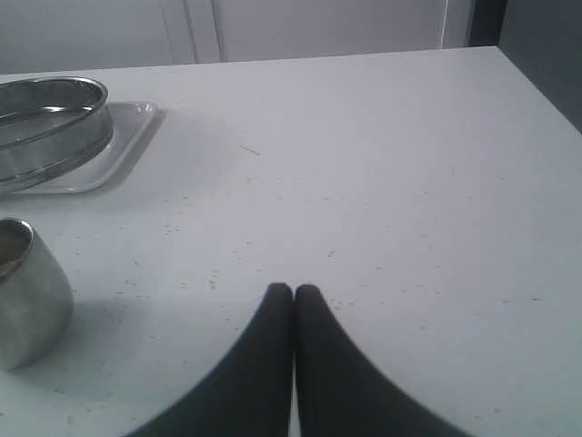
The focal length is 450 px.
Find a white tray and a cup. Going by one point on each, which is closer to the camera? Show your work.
White tray: at (132, 117), depth ~ 58.5 cm
Cup: at (35, 289), depth ~ 28.1 cm
Depths: 28.1 < 58.5
Closer to the camera: cup
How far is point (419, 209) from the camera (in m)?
0.409
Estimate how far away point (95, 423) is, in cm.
27.1
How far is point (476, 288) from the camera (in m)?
0.333
